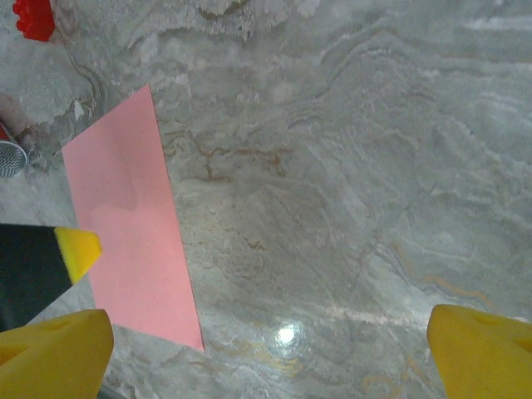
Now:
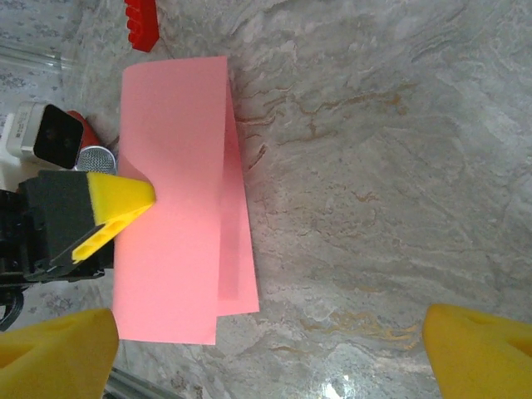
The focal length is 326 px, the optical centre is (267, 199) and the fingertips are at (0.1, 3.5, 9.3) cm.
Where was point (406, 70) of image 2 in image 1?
[284, 135]
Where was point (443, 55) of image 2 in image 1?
[312, 129]
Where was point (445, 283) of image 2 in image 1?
[316, 330]
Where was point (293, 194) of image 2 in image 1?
[196, 228]
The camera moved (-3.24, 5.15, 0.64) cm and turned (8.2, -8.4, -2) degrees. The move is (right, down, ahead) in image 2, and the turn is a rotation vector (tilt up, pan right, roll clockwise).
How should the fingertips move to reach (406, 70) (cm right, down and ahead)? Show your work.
Match in image 1: (284, 135)
Lens distortion: small
Without the rotation = (284, 135) rotated by (-8.2, 8.4, 2) degrees = (333, 183)
Disparity in y = 183 − 70 = 113 px
Pixels from centre = 183 − 199 = -16 px
Depth = (focal length × move down − pixels from centre × move ahead) / disparity = (326 × 5.15 − (-16) × 0.64) / 113 = (1678.9 − (-10.24)) / 113 = 1689.14 / 113 = 14.9 cm
Right of the camera = (x − centre x) × depth / focal length = (406 − 267) × 14.9 / 326 = 6.4 cm
Down from the camera = (y − centre y) × depth / focal length = (70 − 199) × 14.9 / 326 = -5.9 cm
Offset = (right, down, depth) − fingertips = (6.4, -5.9, 14.9) − (0.1, 3.5, 9.3) = (6.3, -9.4, 5.6) cm
Between the fingers? no
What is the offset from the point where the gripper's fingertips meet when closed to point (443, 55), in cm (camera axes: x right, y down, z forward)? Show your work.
Match in image 1: (312, 129)
Lens distortion: small
Without the rotation = (312, 129) rotated by (-8.2, 8.4, 2) degrees = (362, 178)
Disparity in y = 178 − 55 = 123 px
Pixels from centre = 178 − 199 = -21 px
Depth = (focal length × move down − pixels from centre × move ahead) / disparity = (326 × 5.15 − (-21) × 0.64) / 123 = (1678.9 − (-13.44)) / 123 = 1692.34 / 123 = 13.8 cm
Right of the camera ≈ 7.6 cm
Down from the camera ≈ -6.2 cm
Offset = (right, down, depth) − fingertips = (7.6, -6.2, 13.8) − (0.1, 3.5, 9.3) = (7.5, -9.7, 4.5) cm
Between the fingers? no
